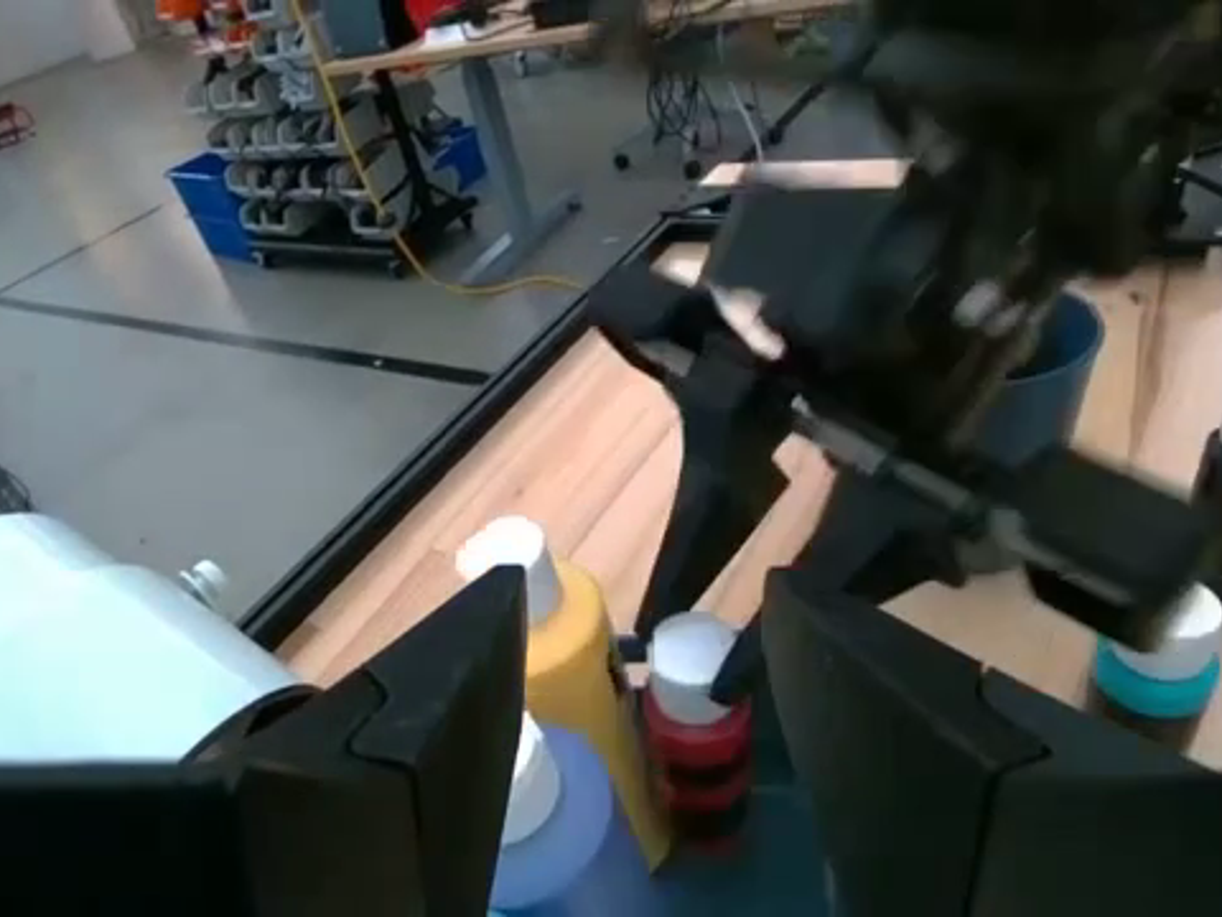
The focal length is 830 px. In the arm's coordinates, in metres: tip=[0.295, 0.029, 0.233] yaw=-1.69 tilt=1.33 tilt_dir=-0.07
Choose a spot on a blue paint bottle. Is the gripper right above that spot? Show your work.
Blue paint bottle: at (571, 874)
Going straight down, the gripper lands: below the image
Error right in the image ≈ -0.032 m
Error up in the image ≈ 0.027 m
Image right, in the arm's axes = (cos(yaw), sin(yaw)) = (cos(-1.69), sin(-1.69)) = (-0.119, -0.993)
Image up, in the arm's axes = (-sin(yaw), cos(yaw)) = (0.993, -0.119)
Move = error right × image right + error up × image up = -0.032 × (-0.119, -0.993) + 0.027 × (0.993, -0.119) = (0.031, 0.029) m
New position = tip + move = (0.295, 0.029) + (0.031, 0.029) = (0.326, 0.058) m
Length of the move = √(0.031² + 0.029²) = 0.042 m
Lined up (within 0.02 m)? 0.042 ≥ 0.02, so no
